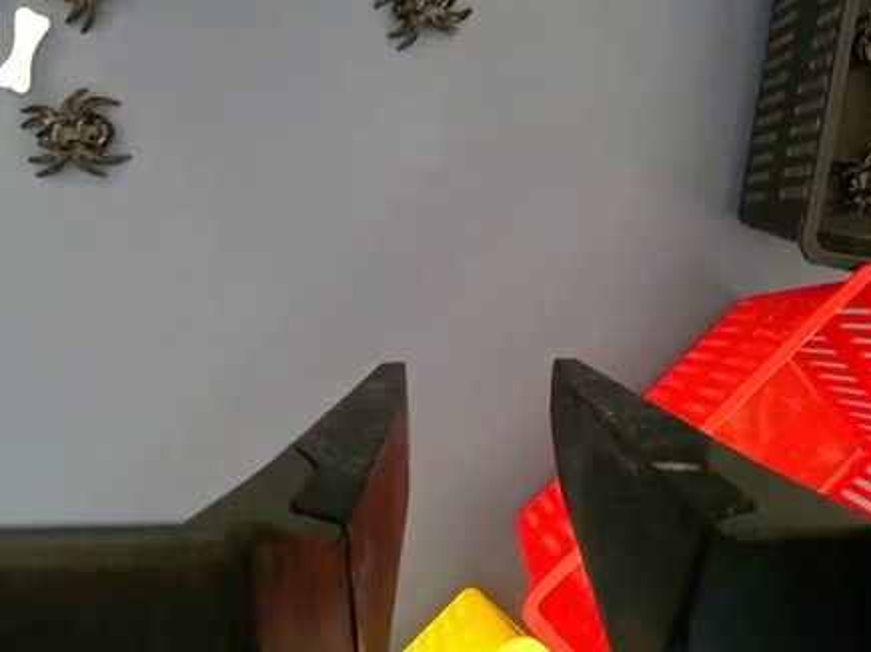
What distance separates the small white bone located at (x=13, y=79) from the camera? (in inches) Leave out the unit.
8
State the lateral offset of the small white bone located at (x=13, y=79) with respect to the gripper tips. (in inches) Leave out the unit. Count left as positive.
5
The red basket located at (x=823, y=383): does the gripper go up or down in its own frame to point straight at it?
down
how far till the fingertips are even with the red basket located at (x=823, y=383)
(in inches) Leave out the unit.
5
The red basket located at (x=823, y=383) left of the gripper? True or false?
false
